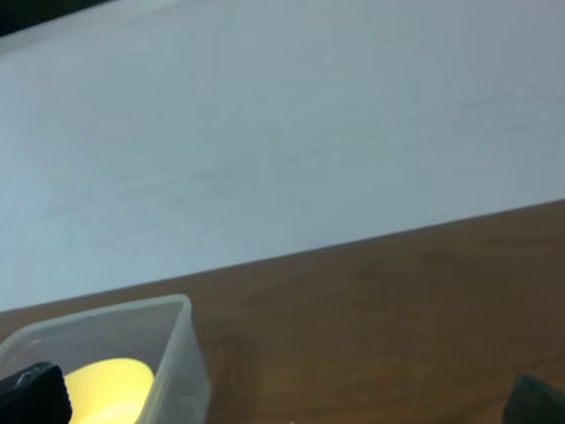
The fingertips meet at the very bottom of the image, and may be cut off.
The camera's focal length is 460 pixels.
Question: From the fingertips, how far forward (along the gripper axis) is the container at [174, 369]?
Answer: Around 19.9 cm to go.

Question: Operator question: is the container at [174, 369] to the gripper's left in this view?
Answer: Yes.

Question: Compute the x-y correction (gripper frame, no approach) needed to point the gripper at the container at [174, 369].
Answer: Move 8.0 cm left and 15.9 cm down.

